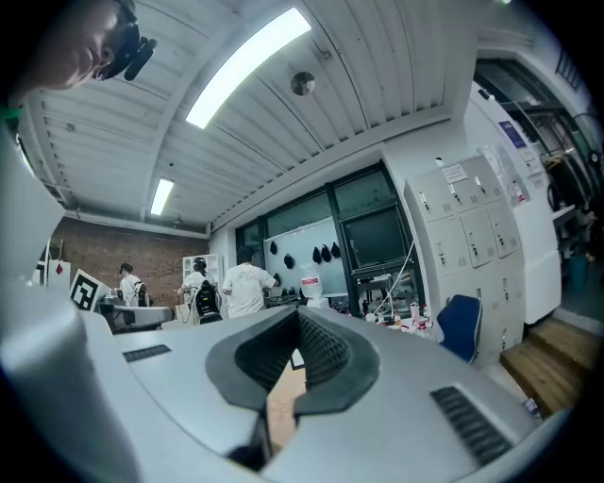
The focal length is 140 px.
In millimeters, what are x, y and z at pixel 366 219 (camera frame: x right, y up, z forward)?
(1019, 281, 2028)

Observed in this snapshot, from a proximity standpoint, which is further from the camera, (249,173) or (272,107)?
(249,173)

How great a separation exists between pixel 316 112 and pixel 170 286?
15.312 feet

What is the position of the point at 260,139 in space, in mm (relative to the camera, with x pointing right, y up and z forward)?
(-525, 1328, 1660)

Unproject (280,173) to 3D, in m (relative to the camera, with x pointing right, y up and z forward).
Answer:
(-0.329, 1.161, 2.415)

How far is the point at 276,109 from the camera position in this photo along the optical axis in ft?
4.244

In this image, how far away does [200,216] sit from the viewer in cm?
332.2

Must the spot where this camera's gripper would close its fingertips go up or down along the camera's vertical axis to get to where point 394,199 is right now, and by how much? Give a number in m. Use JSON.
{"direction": "up", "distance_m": 0.580}

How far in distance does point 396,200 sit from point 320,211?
1260 mm

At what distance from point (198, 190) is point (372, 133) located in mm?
3116

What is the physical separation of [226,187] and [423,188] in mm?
2958

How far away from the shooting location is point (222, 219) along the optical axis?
3550 millimetres

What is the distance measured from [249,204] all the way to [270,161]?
1167 mm

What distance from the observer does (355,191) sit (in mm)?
2218

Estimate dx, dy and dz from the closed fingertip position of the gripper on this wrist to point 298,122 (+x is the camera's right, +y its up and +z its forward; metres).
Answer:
(0.002, 1.498, 1.388)

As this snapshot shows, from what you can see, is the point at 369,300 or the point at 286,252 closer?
the point at 369,300

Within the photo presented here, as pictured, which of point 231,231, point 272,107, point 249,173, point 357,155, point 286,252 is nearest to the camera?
point 272,107

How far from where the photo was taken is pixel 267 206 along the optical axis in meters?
2.903

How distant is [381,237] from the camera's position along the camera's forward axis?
6.345 feet

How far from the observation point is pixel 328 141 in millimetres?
1844

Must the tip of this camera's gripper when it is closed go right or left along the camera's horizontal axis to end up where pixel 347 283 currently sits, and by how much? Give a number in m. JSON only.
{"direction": "right", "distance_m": 0.698}

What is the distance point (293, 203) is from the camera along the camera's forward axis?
2.809m

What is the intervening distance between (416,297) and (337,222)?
1613 mm

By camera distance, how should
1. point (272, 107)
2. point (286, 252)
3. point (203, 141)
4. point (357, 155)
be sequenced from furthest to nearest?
point (286, 252) → point (357, 155) → point (203, 141) → point (272, 107)

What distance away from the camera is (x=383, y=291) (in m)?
1.755

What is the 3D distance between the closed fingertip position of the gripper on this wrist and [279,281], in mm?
2798

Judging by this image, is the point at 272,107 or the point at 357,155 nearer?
the point at 272,107
